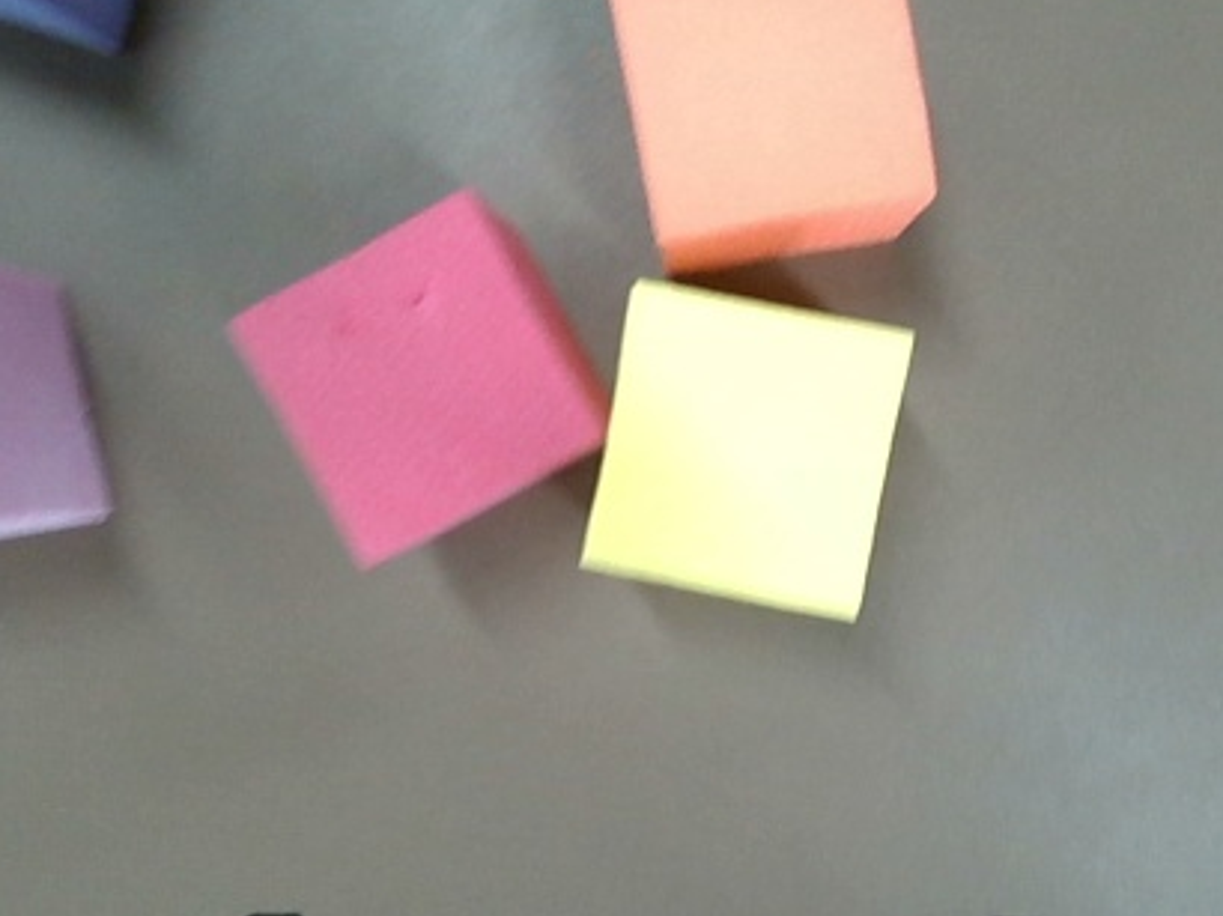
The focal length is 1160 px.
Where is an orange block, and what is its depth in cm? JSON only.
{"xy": [765, 34], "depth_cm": 23.8}
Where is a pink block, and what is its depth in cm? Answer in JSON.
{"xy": [428, 377], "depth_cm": 24.5}
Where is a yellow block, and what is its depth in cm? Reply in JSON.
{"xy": [753, 416], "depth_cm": 24.4}
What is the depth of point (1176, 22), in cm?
29.3
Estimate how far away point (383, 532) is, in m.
0.25
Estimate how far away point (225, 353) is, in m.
0.30
